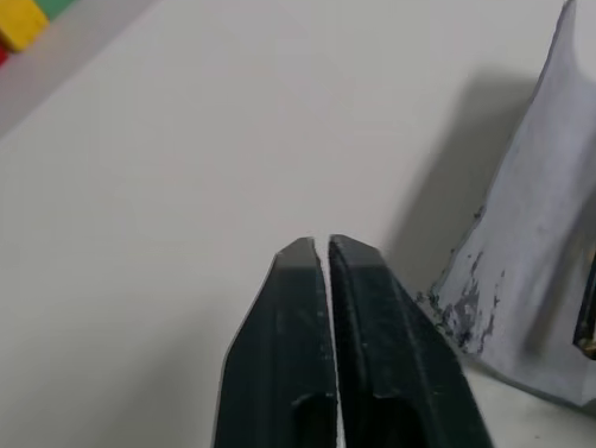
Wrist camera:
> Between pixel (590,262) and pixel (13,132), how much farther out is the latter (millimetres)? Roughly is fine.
137 mm.
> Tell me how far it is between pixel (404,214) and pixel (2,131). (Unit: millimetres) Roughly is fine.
281 mm.
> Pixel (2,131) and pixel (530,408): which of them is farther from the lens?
Pixel (2,131).
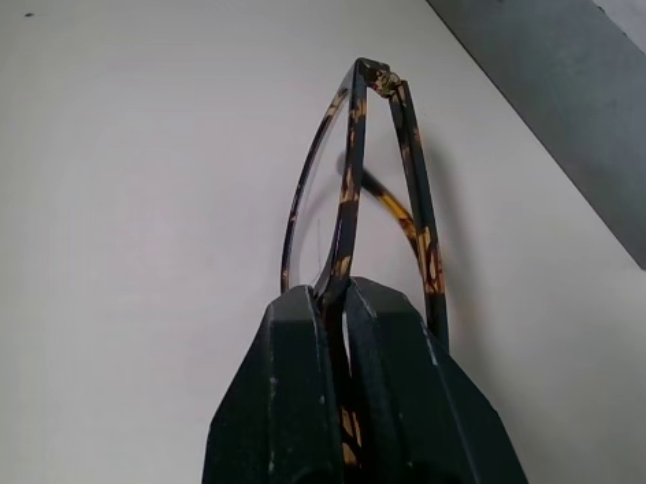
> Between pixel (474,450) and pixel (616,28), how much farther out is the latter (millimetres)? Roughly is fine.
71 mm.
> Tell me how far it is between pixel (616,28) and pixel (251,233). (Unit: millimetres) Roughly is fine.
100 mm.
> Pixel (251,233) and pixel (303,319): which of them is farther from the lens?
Pixel (251,233).
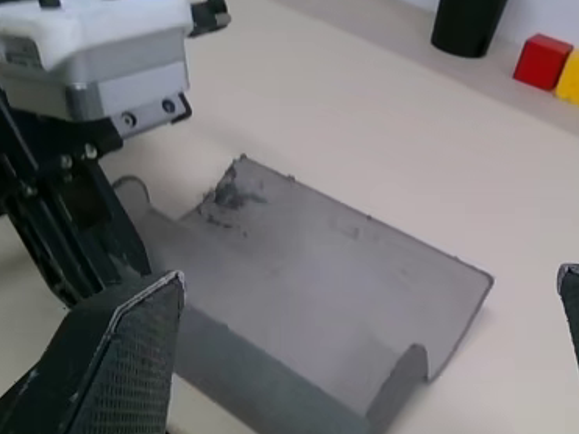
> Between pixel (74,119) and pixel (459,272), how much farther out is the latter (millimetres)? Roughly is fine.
141 mm.
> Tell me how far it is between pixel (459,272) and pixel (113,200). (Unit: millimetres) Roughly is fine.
177 mm.
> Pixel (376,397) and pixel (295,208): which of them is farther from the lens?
Pixel (295,208).
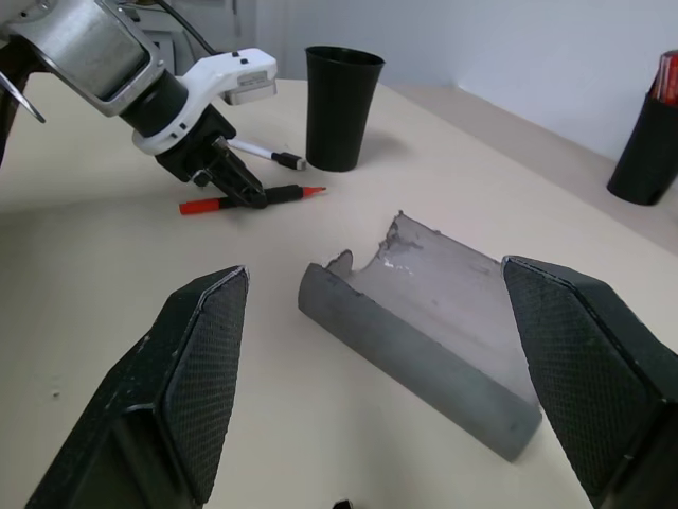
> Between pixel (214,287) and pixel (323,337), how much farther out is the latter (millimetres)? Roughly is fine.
183 mm.
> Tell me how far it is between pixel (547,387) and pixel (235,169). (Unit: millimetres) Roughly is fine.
304 mm.
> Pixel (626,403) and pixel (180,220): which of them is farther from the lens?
Pixel (180,220).
